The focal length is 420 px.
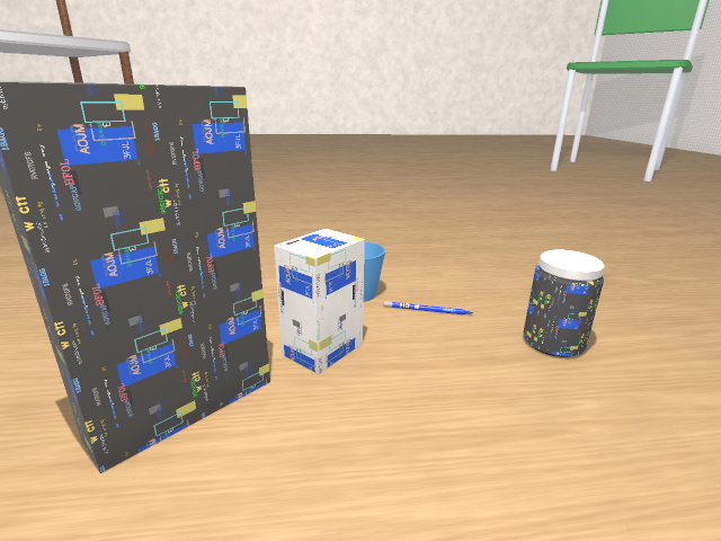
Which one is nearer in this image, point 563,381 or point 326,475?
point 326,475

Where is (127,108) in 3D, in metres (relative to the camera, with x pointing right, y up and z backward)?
(-0.176, 0.122, -0.317)

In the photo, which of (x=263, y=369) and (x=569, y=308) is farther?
(x=569, y=308)

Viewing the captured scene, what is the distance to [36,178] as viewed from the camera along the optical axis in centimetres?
28.9

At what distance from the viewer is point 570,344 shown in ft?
1.806

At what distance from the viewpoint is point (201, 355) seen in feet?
1.395

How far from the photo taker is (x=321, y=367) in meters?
0.524

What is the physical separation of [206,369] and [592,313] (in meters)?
0.472

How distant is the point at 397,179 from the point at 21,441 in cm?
149.3

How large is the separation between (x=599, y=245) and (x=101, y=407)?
3.377ft

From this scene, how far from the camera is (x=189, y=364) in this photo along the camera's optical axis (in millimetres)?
419

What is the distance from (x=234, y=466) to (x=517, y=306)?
505 millimetres

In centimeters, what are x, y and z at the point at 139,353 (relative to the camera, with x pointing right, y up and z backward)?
(-19.9, -7.4, -37.7)

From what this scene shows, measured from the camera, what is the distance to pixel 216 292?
418 mm

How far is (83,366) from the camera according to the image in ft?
1.136

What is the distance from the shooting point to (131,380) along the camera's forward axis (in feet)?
1.243

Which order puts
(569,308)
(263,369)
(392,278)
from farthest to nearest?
(392,278)
(569,308)
(263,369)
